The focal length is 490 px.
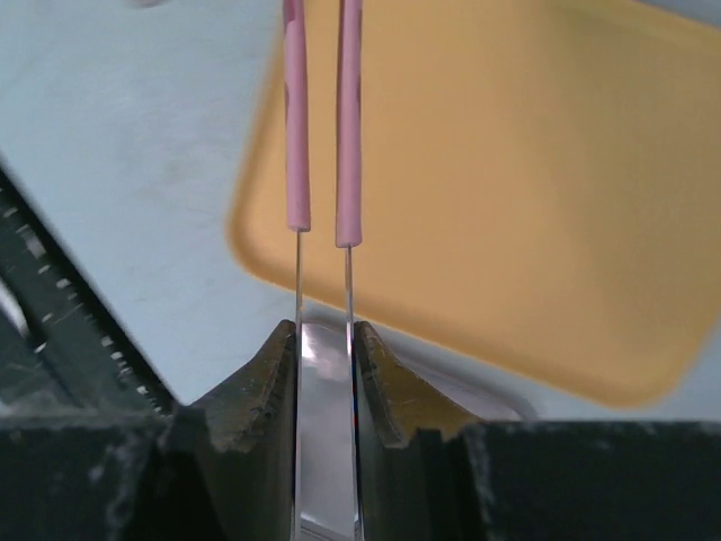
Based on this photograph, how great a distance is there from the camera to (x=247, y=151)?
31.2cm

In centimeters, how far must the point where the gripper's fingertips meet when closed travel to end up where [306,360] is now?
20.7

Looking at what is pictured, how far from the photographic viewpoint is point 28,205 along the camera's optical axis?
0.334 m

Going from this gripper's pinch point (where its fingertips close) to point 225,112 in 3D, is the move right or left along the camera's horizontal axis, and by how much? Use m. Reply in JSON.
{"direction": "left", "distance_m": 0.076}

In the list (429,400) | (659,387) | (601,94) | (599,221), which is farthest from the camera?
(659,387)

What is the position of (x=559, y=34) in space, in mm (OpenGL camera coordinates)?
(111, 133, -279)

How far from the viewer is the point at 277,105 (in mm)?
300

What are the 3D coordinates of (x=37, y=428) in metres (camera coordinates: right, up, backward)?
(-0.023, -0.011, -0.033)

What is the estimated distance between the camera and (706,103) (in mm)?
284

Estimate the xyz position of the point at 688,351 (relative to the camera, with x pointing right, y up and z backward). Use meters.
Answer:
(0.209, -0.052, -0.322)

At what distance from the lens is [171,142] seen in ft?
1.028

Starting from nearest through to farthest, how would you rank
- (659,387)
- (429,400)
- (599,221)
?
1. (429,400)
2. (599,221)
3. (659,387)

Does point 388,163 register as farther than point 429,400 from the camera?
Yes

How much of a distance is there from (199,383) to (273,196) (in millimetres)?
157

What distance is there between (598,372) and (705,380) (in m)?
0.068

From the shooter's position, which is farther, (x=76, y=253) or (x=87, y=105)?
(x=76, y=253)

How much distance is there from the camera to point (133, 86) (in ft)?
1.000

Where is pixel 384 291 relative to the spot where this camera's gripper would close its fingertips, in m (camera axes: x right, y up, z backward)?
(0.027, 0.004, -0.180)

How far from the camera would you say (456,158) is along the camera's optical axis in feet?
0.992

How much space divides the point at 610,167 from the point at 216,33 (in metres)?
0.252

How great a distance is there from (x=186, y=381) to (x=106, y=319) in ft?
0.252

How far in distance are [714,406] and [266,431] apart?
1.193 ft

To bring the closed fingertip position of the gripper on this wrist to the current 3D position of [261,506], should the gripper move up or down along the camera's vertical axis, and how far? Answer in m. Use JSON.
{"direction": "down", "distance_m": 0.022}

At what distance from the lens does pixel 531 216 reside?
12.16 inches

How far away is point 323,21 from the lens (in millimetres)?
286

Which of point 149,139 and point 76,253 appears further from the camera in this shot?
point 76,253

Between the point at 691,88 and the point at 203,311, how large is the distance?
0.334 meters
